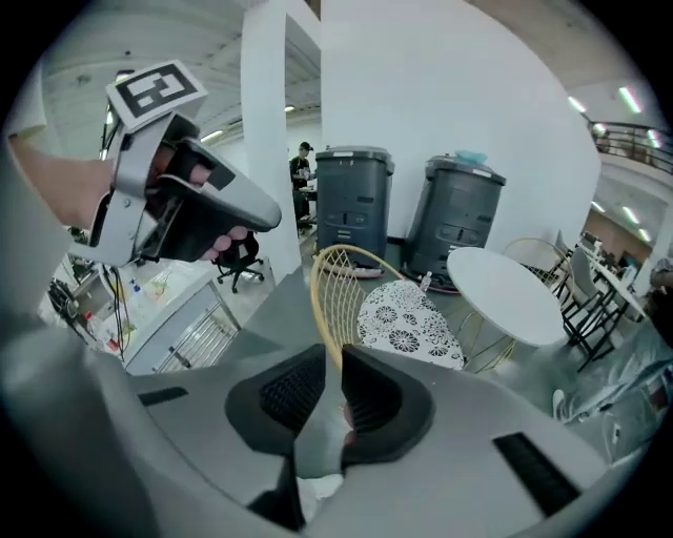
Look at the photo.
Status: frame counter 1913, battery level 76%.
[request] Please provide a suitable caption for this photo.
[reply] A wide-angle view of an indoor workspace is seen from a gripper, with a hand holding another device on the left.
[request] So which is further, the chair at column 405, row 319 or the surface at column 344, row 211?
[reply] the surface at column 344, row 211
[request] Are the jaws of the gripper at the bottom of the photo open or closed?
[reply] The jaws of the gripper are open, with a gap between them.
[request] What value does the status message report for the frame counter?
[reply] The status message reports a frame counter value of 1913.
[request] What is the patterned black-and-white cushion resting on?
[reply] The patterned cushion is resting on a chair with a yellow wire frame.
